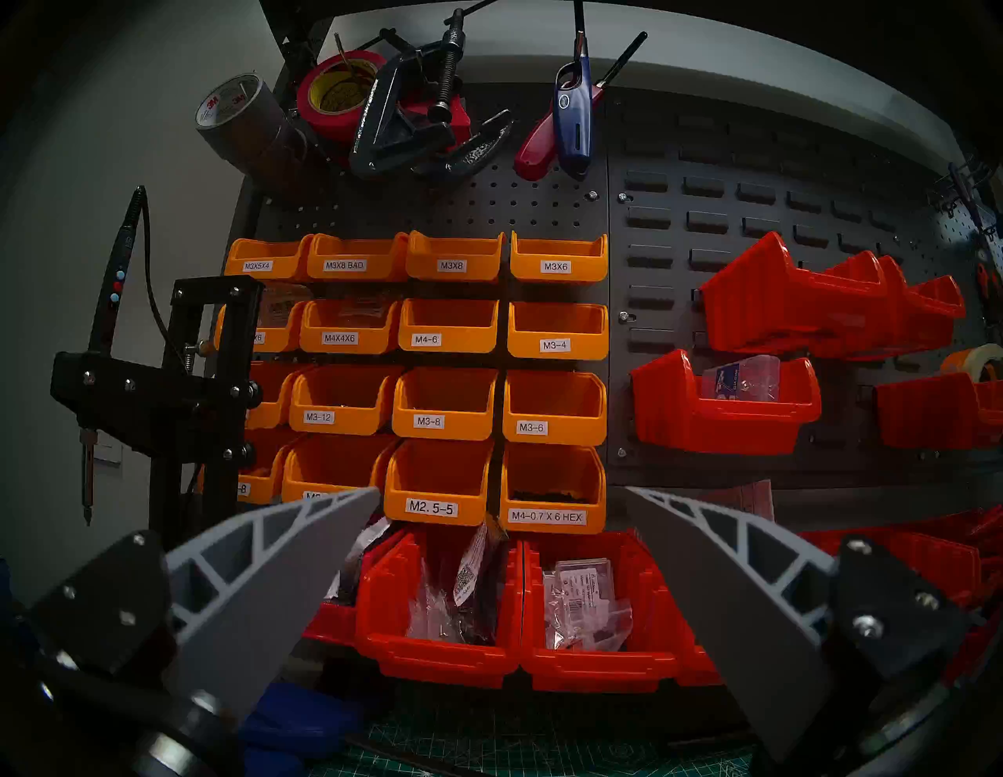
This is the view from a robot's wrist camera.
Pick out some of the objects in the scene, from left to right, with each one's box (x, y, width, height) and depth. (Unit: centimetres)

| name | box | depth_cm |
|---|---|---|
| grey duct tape roll | [195, 73, 139, 131] | 31.5 |
| orange plastic bin | [245, 361, 64, 68] | 38.8 |
| orange plastic bin | [282, 434, 116, 68] | 37.5 |
| orange plastic bin | [289, 365, 114, 70] | 39.9 |
| red tape roll | [297, 51, 89, 93] | 38.9 |
| red plastic bin | [303, 530, 102, 117] | 23.7 |
| green cutting mat | [311, 681, 440, 96] | 27.5 |
| red plastic bin | [356, 524, 167, 164] | 24.8 |
| orange plastic bin | [384, 439, 110, 87] | 37.5 |
| orange plastic bin | [393, 367, 105, 73] | 39.4 |
| orange plastic bin | [499, 443, 108, 91] | 37.7 |
| orange plastic bin | [503, 370, 104, 76] | 39.3 |
| orange plastic bin | [508, 302, 101, 58] | 40.2 |
| red plastic bin | [520, 532, 198, 161] | 22.7 |
| red plastic bin | [631, 350, 190, 105] | 29.7 |
| red plastic bin | [701, 232, 191, 126] | 30.2 |

